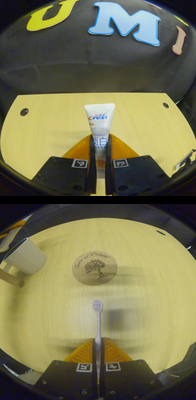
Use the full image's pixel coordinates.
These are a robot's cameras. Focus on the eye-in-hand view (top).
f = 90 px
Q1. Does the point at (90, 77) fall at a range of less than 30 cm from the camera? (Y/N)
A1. N

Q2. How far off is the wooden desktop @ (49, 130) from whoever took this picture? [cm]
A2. 29.9 cm

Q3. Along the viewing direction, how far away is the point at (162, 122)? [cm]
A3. 39.0 cm

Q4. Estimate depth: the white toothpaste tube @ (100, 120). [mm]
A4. 115 mm

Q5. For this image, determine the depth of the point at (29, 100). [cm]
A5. 40.3 cm

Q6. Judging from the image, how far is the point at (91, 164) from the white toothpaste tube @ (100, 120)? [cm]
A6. 6.7 cm

